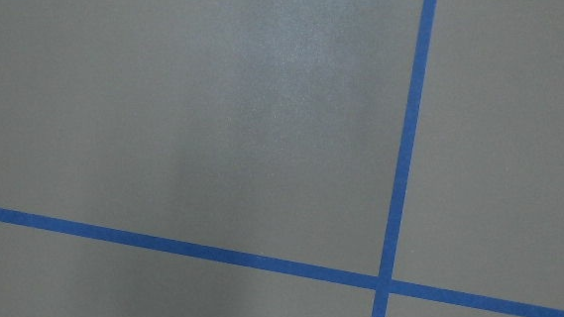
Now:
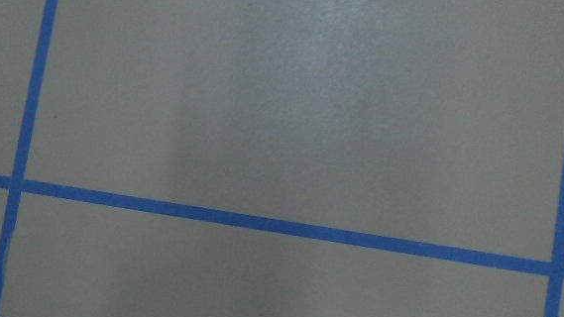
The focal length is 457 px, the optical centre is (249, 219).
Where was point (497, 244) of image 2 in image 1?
[326, 258]
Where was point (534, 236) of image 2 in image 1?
[361, 251]
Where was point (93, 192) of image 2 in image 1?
out of view
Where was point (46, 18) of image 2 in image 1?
out of view
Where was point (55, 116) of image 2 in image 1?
out of view
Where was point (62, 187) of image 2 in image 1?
out of view
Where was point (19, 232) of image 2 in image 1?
out of view
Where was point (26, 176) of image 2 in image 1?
out of view
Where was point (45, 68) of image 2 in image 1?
out of view
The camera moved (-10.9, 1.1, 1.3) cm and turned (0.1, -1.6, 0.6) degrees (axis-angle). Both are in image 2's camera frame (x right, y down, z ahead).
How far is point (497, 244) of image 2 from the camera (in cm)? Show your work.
Match in image 1: (326, 258)
Lens distortion: small
Corrected for the turn = (326, 258) rotated by (-0.1, 1.6, -0.6) degrees = (340, 258)
Parallax in x = 340 − 497 = -157 px
Pixels from centre = 340 − 249 = 91 px
Depth = (focal length × move right − pixels from centre × move ahead) / parallax = (457 × (-10.9) − 91 × 1.3) / (-157) = (-4981.3 − 118.3) / (-157) = -5099.6 / (-157) = 32.5 cm
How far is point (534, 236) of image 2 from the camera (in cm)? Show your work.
Match in image 1: (361, 251)
Lens distortion: small
Corrected for the turn = (361, 251) rotated by (-0.1, 1.6, -0.6) degrees = (375, 251)
Parallax in x = 375 − 534 = -159 px
Pixels from centre = 375 − 249 = 126 px
Depth = (focal length × move right − pixels from centre × move ahead) / parallax = (457 × (-10.9) − 126 × 1.3) / (-159) = (-4981.3 − 163.8) / (-159) = -5145.1 / (-159) = 32.4 cm
